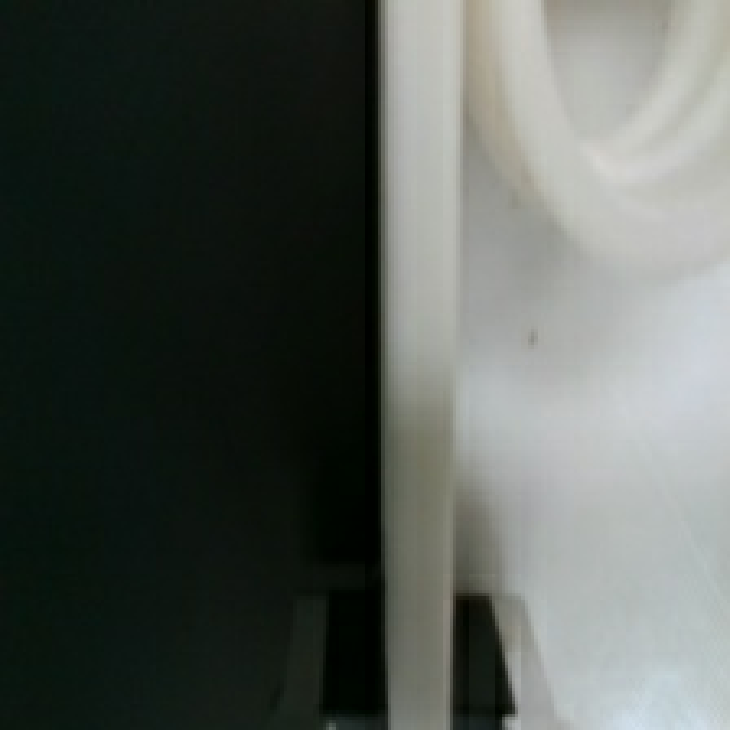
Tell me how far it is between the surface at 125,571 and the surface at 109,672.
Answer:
1.4 cm.
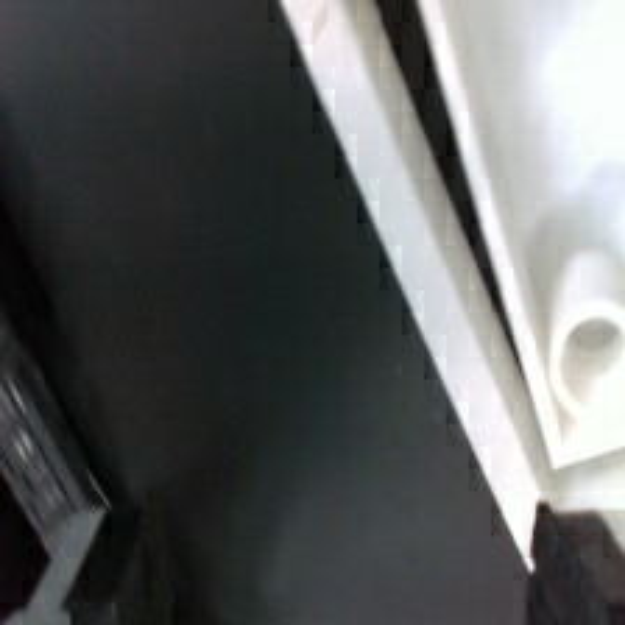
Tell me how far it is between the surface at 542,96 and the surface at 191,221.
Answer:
20.2 cm.
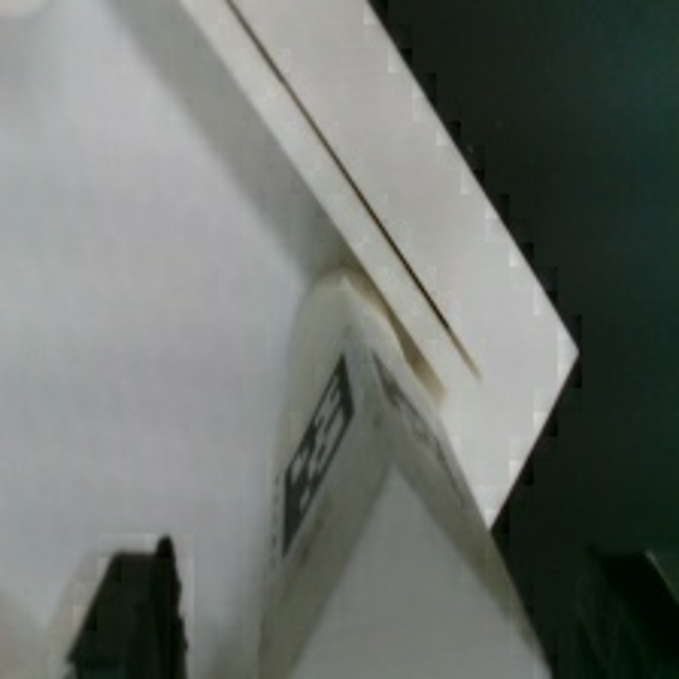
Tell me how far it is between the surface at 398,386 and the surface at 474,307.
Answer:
4.0 cm.
